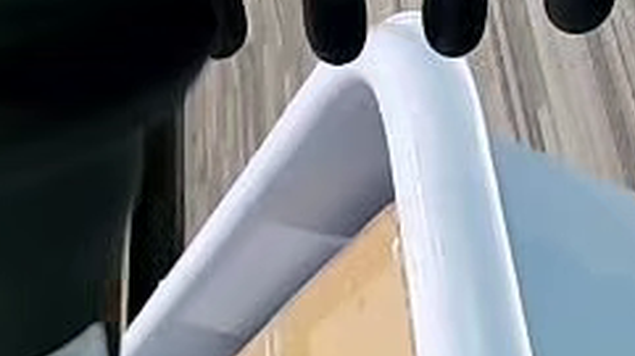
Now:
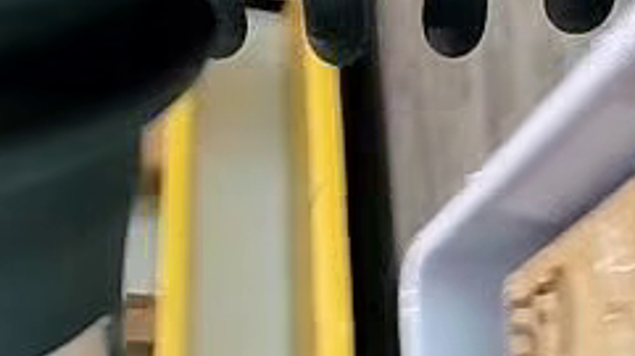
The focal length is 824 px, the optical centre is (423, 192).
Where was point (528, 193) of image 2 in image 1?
[206, 305]
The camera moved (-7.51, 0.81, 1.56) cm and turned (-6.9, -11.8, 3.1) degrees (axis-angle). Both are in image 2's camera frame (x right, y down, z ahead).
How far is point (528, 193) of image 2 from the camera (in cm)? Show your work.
Match in image 1: (206, 305)
Lens distortion: small
Without the rotation = (206, 305) rotated by (6.9, 11.8, -3.1) degrees = (385, 209)
Parallax in x = 385 − 528 = -143 px
Pixels from centre = 385 − 423 = -38 px
Depth = (focal length × move right − pixels from centre × move ahead) ÷ parallax = (824 × (-7.51) − (-38) × 1.56) ÷ (-143) = (-6188.24 − (-59.28)) ÷ (-143) = -6128.96 ÷ (-143) = 42.9 cm
